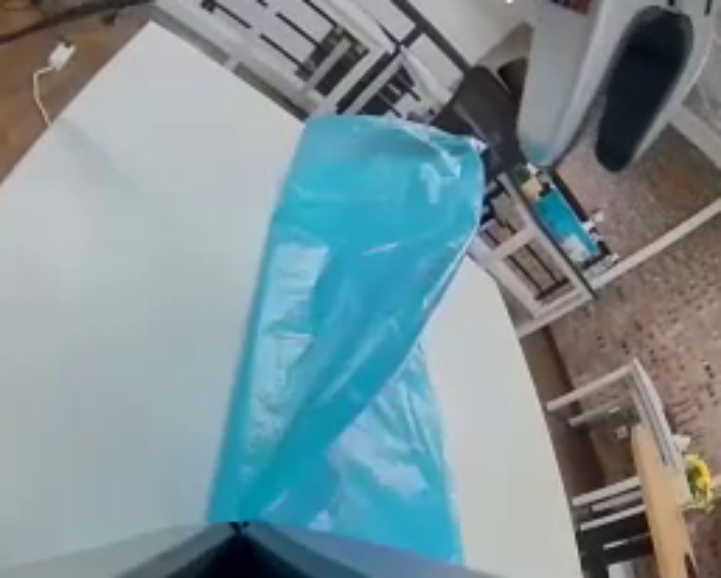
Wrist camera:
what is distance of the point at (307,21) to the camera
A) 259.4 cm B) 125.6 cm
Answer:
A)
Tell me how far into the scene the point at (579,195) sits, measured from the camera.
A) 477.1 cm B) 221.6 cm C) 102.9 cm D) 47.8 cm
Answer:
A)
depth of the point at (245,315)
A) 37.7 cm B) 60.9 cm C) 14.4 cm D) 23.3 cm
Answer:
D)
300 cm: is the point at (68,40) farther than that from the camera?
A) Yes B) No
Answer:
B)
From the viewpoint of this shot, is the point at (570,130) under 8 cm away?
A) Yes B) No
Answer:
B)
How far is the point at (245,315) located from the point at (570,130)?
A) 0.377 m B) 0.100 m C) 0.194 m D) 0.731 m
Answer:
C)
